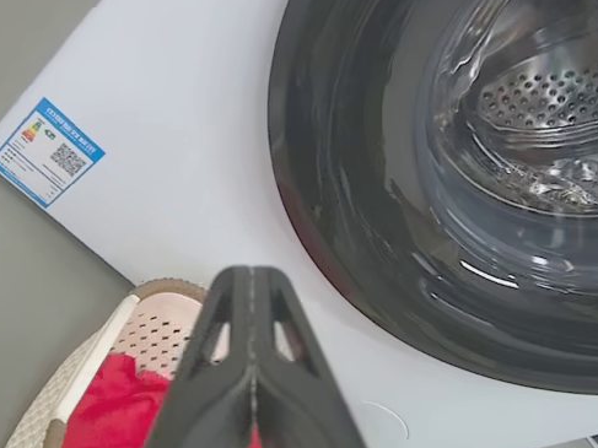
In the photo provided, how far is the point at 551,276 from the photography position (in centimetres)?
55.9

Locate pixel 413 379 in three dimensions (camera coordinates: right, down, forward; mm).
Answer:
(116, 162, 637)

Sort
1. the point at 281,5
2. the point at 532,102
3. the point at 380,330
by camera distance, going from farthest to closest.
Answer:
the point at 380,330, the point at 532,102, the point at 281,5

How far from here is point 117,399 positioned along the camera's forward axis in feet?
1.748

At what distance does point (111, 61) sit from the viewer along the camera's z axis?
1.455 ft

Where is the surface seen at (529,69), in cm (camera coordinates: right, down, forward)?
(16.7, -11.3, 45.6)

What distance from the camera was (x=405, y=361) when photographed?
0.624 meters

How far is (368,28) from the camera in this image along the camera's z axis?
0.414 metres

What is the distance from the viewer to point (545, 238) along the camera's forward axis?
0.549 metres

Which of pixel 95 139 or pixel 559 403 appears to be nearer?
pixel 95 139

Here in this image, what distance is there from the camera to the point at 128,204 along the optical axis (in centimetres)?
53.2

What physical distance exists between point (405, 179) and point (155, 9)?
23.2cm

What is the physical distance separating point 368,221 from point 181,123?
17.5cm

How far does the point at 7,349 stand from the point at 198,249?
0.185m

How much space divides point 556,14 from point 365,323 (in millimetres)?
322

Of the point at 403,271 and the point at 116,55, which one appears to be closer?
the point at 116,55

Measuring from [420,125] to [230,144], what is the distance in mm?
148

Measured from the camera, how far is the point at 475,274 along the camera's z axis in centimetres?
54.9

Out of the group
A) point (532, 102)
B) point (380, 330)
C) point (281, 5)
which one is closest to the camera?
point (281, 5)

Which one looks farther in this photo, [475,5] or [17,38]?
[17,38]

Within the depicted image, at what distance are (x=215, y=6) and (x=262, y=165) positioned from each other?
5.22 inches

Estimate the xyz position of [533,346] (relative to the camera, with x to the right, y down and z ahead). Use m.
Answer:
(0.210, 0.111, 0.560)

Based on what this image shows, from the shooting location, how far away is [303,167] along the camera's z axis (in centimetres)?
47.2
